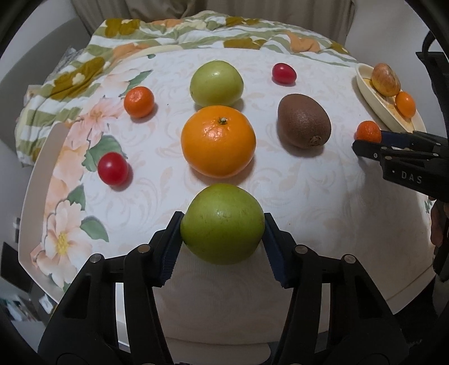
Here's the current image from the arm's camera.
| real distance the large orange located at column 217, row 137 to the large round green apple located at column 223, row 222 | 5.6 cm |
| the large orange located at column 217, row 137 measured width | 5.4 cm |
| the brown kiwi located at column 304, row 123 depth value | 13.0 cm |
| the large orange located at column 217, row 137 depth (from camera) | 11.2 cm |
| the large round green apple located at column 223, row 222 camera distance | 8.3 cm |
